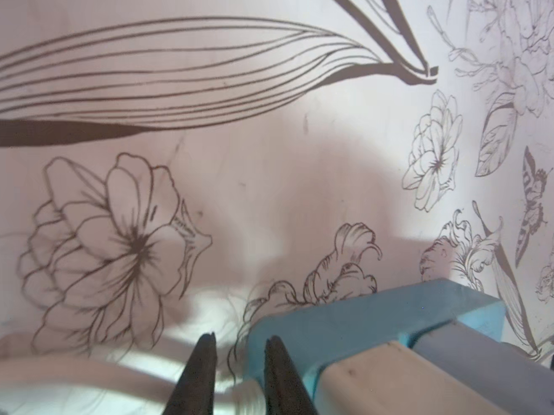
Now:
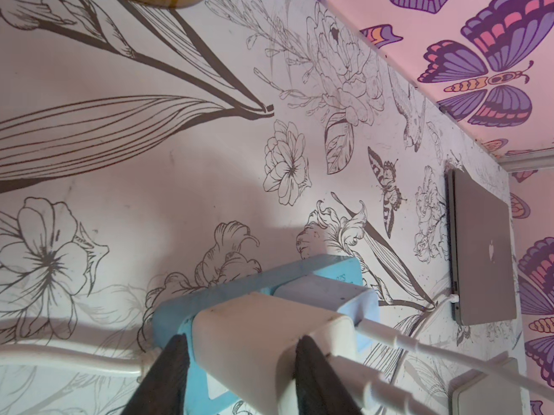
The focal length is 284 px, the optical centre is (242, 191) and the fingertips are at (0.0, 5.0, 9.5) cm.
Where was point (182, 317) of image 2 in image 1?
[305, 365]
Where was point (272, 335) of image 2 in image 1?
out of view
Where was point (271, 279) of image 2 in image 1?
[404, 317]
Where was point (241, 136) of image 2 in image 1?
[392, 106]
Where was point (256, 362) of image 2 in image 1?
out of view
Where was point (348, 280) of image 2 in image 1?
[488, 331]
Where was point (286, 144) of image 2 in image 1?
[440, 127]
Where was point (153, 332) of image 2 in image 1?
[246, 353]
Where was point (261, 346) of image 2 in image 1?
out of view
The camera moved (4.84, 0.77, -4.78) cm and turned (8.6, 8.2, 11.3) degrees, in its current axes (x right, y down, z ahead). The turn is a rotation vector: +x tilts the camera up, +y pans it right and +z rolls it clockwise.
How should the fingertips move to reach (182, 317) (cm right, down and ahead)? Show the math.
Same point in image 1: (305, 365)
Lens distortion: small
Without the rotation = (305, 365) rotated by (-8.6, -8.2, -11.3) degrees = (307, 409)
Parallax in x = 307 - 182 = 125 px
Pixels from centre = 307 - 242 = 65 px
Depth = (focal length × move right - pixels from centre × move ahead) / parallax = (284 × 4.84 - 65 × (-4.78)) / 125 = (1374.56 - (-310.7)) / 125 = 1685.26 / 125 = 13.5 cm
Right of the camera ≈ -2.8 cm
Down from the camera ≈ 5.6 cm
From the fingertips = (right, down, depth) - fingertips = (-2.8, 5.6, 13.5) - (0.0, 5.0, 9.5) = (-2.8, 0.6, 4.0) cm
If I closed now, would that point be between the fingertips? no
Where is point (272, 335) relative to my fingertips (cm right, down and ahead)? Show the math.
Same point in image 1: out of view, so can't triangulate
Depth ≈ 10.4 cm
Right of the camera ≈ 1.1 cm
Down from the camera ≈ 5.0 cm
From the fingertips = (right, down, depth) - fingertips = (1.1, 5.0, 10.4) - (0.0, 5.0, 9.5) = (1.1, 0.0, 0.9) cm
If I closed now, would that point be between the fingertips? maybe
